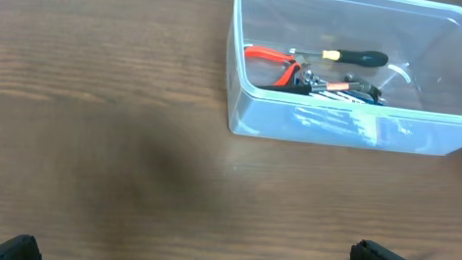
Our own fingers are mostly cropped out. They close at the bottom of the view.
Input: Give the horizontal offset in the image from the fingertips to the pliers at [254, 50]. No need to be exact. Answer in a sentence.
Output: Seen from the wrist camera, the pliers at [254, 50] are offset from the fingertips by 3 inches right.
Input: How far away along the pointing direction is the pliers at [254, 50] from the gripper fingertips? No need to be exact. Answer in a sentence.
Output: Moving straight along its axis, the tool tip reaches the level of the pliers at [254, 50] after 15 inches.
